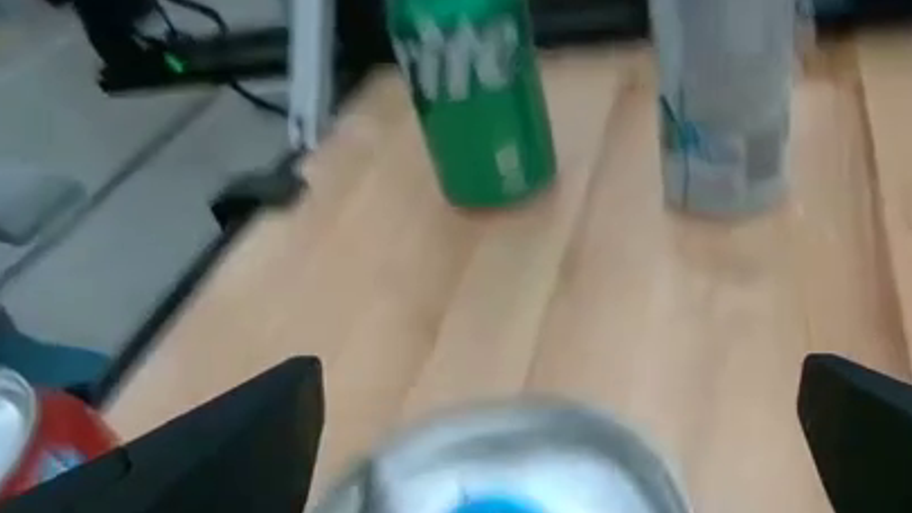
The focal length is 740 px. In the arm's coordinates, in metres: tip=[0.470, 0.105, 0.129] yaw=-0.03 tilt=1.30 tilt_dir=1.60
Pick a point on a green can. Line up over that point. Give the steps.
Green can: at (458, 23)
Spot straight below the gripper: below the picture
Error right in the picture ~ -0.035 m
Error up in the picture ~ 0.237 m
Picture right, in the arm's axes = (cos(yaw), sin(yaw)) = (cos(-0.03), sin(-0.03)) = (1.000, -0.030)
Picture up, in the arm's axes = (-sin(yaw), cos(yaw)) = (0.030, 1.000)
Move = error right * picture right + error up * picture up = -0.035 * (1.000, -0.030) + 0.237 * (0.030, 1.000) = (-0.028, 0.238) m
Target = tip + move = (0.470, 0.105) + (-0.028, 0.238) = (0.442, 0.343) m
Length of the move = sqrt((-0.028)**2 + 0.238**2) = 0.240 m
Lined up to begin with (within 0.02 m)? 0.240 >= 0.02, so no
